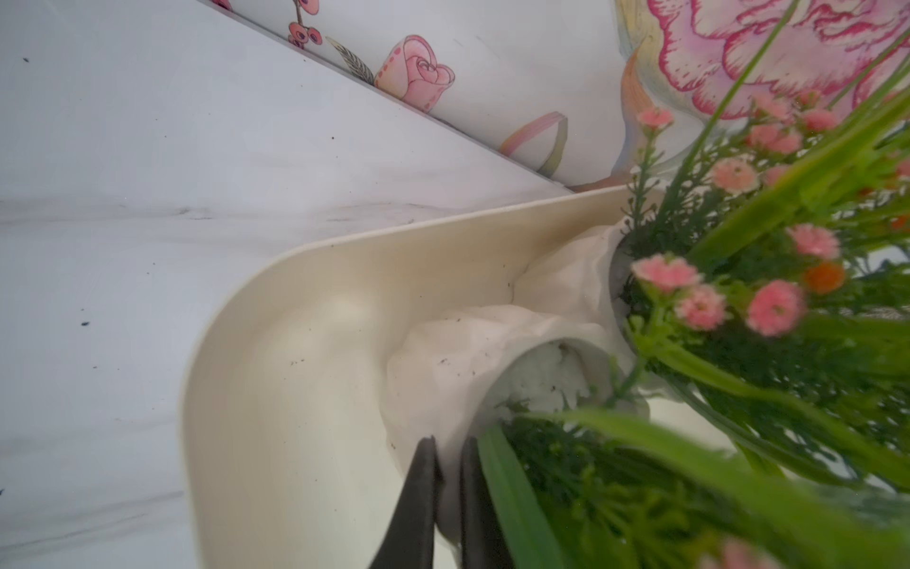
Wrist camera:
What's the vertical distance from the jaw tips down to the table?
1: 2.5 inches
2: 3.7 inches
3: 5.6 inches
2
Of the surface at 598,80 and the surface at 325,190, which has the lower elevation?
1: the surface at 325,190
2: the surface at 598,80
1
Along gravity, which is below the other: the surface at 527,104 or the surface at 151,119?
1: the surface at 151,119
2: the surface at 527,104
1
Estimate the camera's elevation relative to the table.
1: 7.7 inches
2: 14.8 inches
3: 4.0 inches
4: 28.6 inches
1
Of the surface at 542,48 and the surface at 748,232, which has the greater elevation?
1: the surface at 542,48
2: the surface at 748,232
2
